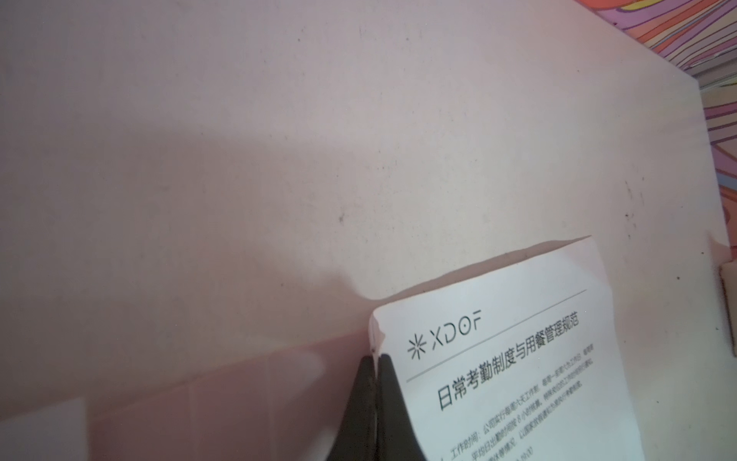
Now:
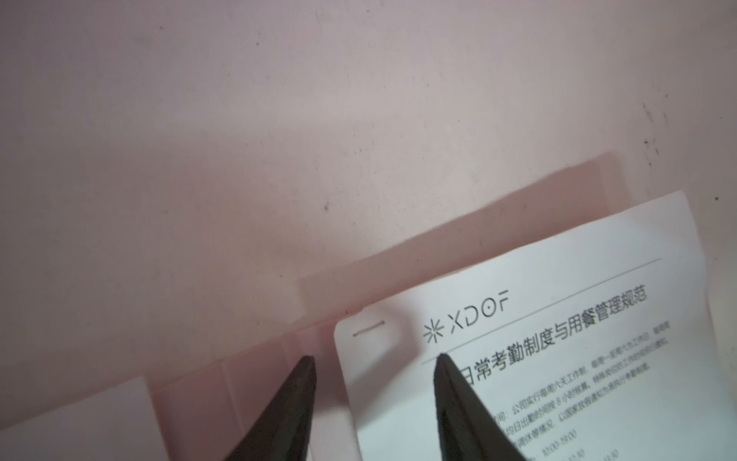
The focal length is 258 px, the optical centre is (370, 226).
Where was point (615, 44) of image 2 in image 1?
[606, 125]
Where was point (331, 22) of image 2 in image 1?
[372, 40]
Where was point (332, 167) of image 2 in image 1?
[354, 178]
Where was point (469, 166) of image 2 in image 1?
[481, 205]
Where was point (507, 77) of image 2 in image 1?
[520, 130]
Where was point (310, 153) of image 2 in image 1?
[334, 160]
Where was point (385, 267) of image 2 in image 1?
[390, 293]
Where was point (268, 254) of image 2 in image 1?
[272, 258]
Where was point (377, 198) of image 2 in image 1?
[393, 219]
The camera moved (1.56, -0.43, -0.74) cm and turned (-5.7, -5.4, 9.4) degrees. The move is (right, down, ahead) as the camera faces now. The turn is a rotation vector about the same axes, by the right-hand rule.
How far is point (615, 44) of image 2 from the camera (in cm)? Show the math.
Same point in image 1: (606, 125)
Lens distortion: small, but non-square pixels can throw off triangulation
Depth by eye ≈ 19.8 cm
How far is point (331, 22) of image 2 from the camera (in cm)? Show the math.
Same point in image 1: (372, 40)
Lens distortion: small, but non-square pixels can throw off triangulation
Depth by eye ≈ 11.5 cm
